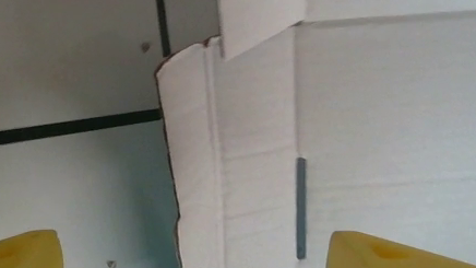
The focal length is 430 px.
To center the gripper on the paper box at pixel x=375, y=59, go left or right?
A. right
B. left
A
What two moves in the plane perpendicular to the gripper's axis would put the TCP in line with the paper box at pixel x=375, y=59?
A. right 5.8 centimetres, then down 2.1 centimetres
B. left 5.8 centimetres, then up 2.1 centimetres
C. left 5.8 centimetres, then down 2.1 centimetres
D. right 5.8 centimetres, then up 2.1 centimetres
D
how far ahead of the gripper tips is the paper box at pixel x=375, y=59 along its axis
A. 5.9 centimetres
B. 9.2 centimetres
A
